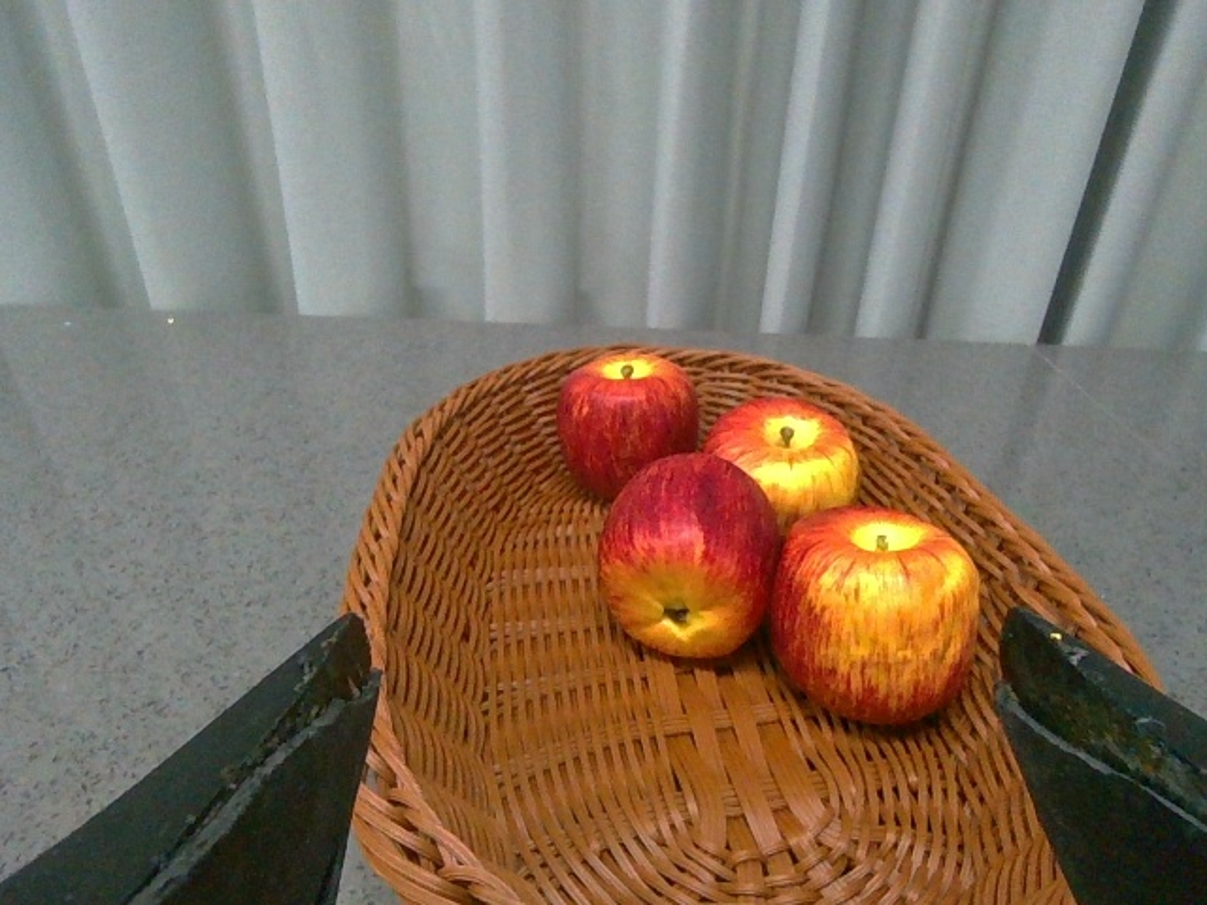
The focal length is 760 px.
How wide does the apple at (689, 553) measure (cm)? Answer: 6.3 cm
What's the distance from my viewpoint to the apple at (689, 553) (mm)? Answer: 257 mm
